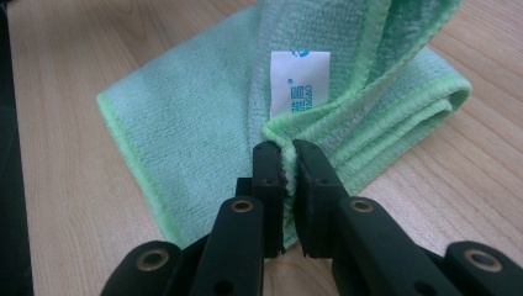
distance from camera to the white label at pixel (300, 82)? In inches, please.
3.9
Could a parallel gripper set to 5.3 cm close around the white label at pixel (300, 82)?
yes
